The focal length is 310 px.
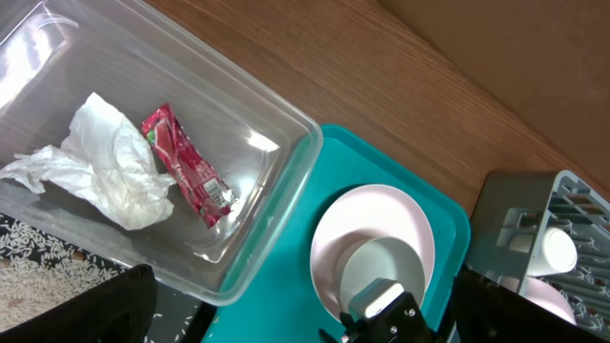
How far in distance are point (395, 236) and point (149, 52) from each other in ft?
1.214

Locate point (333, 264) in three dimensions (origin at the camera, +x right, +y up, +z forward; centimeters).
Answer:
(3.3, -11.7, 39.4)

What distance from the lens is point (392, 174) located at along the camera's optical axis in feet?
1.434

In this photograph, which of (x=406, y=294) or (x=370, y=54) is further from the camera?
(x=370, y=54)

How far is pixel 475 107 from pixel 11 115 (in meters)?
0.603

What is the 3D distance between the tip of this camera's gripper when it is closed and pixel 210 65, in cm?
23.3

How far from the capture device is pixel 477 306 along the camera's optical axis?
8.3 cm

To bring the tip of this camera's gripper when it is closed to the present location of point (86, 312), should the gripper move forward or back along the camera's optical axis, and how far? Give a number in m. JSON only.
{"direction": "back", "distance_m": 0.030}

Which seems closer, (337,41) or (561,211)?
(337,41)

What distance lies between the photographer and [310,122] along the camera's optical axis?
0.290 metres

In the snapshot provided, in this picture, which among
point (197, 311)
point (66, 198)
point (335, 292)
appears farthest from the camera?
point (335, 292)

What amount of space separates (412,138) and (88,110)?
0.404 metres

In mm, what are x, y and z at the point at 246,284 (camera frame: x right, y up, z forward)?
(-51, -95, 262)

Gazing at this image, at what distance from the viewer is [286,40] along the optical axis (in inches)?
15.79

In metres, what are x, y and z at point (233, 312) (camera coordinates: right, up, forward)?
(-0.084, -0.162, 0.355)

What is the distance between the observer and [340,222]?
0.403 metres

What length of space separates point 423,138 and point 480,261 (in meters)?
0.195

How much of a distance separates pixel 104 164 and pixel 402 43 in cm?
42.2

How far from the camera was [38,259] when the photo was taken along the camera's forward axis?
298 mm

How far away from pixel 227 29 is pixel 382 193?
287 mm

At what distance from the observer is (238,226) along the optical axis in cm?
36.2

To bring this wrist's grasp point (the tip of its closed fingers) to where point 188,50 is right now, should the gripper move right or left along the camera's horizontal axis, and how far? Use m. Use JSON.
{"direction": "left", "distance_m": 0.101}

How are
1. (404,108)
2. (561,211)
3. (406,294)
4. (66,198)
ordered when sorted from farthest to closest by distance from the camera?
1. (561,211)
2. (404,108)
3. (66,198)
4. (406,294)

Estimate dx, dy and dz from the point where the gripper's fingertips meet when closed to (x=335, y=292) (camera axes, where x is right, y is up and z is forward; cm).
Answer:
(3.7, -11.8, 29.5)

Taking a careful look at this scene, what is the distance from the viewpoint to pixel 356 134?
0.427 metres

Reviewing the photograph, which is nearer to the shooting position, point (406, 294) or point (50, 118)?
point (406, 294)

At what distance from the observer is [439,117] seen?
1.574ft
